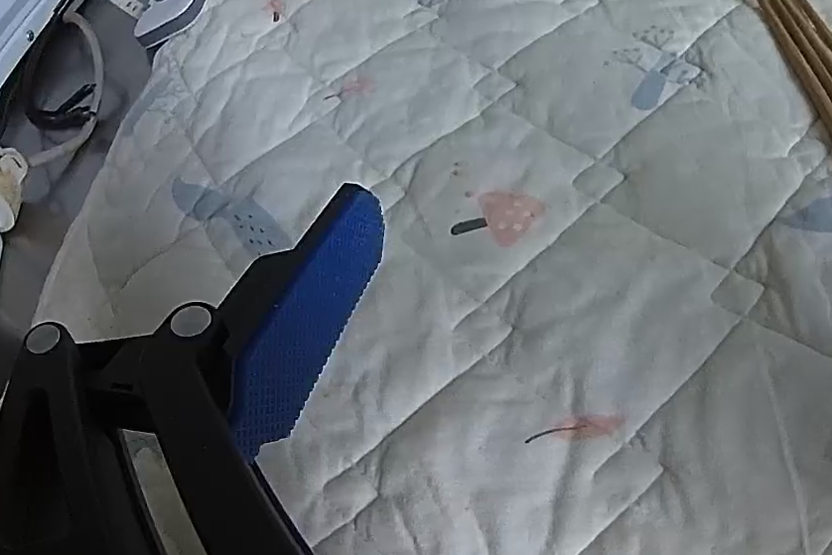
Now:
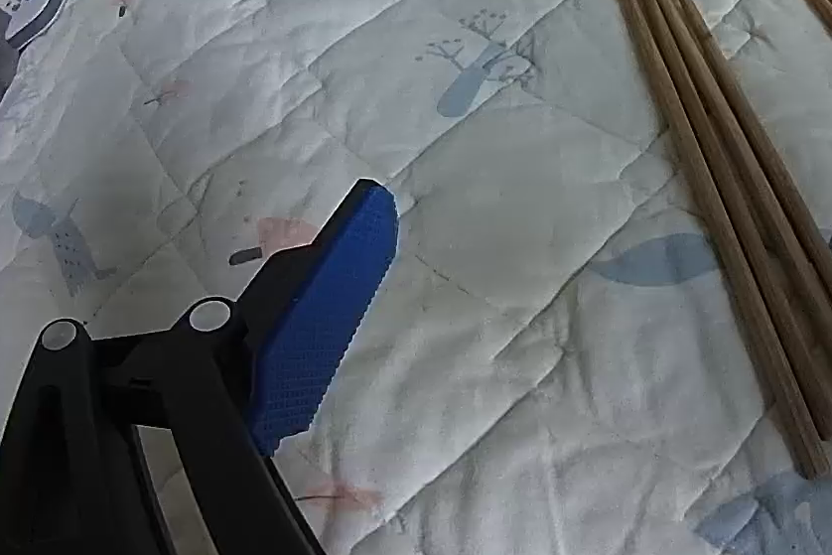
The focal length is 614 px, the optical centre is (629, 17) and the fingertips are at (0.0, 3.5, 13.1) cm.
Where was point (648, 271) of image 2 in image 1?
[824, 221]
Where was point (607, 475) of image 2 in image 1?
[811, 379]
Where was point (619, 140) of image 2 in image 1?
[783, 127]
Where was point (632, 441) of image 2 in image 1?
[827, 351]
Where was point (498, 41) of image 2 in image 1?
[670, 51]
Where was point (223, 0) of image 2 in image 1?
[394, 10]
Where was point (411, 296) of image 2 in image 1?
[637, 250]
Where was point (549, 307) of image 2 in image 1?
[749, 252]
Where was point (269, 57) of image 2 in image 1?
[457, 60]
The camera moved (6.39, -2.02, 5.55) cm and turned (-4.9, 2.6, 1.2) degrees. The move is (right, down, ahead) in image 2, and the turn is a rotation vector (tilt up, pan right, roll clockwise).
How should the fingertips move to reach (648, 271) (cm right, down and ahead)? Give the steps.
Match in image 1: (824, 221)
Lens distortion: too large to triangulate
Estimated depth ≈ 18.6 cm
Right of the camera ≈ 0.6 cm
Down from the camera ≈ 8.2 cm
Offset = (right, down, depth) - fingertips = (0.6, 8.2, 18.6) - (0.0, 3.5, 13.1) = (0.6, 4.7, 5.5) cm
Between the fingers? no
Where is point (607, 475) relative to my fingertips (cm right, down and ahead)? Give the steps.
Match in image 1: (811, 379)
Lens distortion: too large to triangulate
Estimated depth ≈ 13.6 cm
Right of the camera ≈ -0.6 cm
Down from the camera ≈ 12.8 cm
Offset = (right, down, depth) - fingertips = (-0.6, 12.8, 13.6) - (0.0, 3.5, 13.1) = (-0.6, 9.3, 0.5) cm
Between the fingers? no
